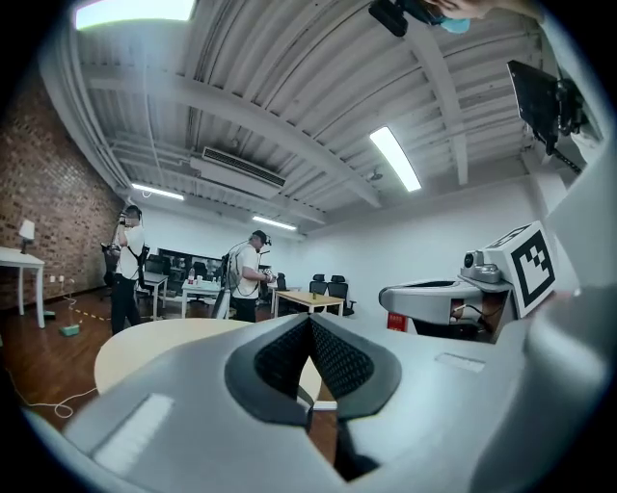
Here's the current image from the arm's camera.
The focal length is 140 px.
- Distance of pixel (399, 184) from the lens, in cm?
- 253 cm.
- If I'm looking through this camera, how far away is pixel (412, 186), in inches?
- 64 in.
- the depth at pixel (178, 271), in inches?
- 129 in.
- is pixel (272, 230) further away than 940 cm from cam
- No.
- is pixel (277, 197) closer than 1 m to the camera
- No.
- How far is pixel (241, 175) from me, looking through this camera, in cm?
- 212 cm.
